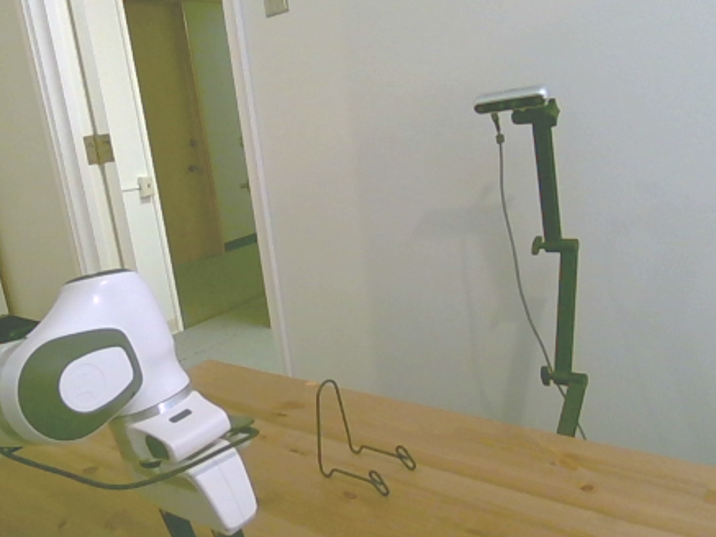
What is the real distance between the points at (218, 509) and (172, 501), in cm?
10.0
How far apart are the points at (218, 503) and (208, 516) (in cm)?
3.3
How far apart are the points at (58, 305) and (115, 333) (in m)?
0.061
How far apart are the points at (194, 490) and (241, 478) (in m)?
0.048
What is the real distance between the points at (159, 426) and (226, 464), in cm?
7.0
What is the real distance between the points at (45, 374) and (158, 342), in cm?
11.7
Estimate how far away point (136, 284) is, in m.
0.604
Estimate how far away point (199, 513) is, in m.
0.602
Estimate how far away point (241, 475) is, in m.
0.581
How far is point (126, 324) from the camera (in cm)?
58.3
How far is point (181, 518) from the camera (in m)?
0.690
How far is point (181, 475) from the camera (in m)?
0.609
